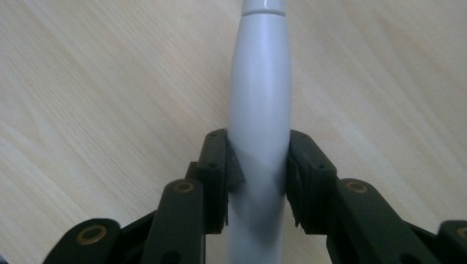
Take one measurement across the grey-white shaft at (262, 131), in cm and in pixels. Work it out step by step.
True size: about 2.3 cm
Opposite edges: (228, 131), (289, 131)
Size in the image = 289 - 228 = 61 px
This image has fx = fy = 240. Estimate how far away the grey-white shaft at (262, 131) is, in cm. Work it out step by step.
Depth = focal length * true size / size in the image = 240 * 2.3 / 61 = 9.0 cm
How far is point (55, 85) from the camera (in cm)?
14.2
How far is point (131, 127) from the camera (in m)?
0.14
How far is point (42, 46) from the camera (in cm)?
14.2
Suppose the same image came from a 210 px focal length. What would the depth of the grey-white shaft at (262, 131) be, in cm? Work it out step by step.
Depth = focal length * true size / size in the image = 210 * 2.3 / 61 = 7.9 cm
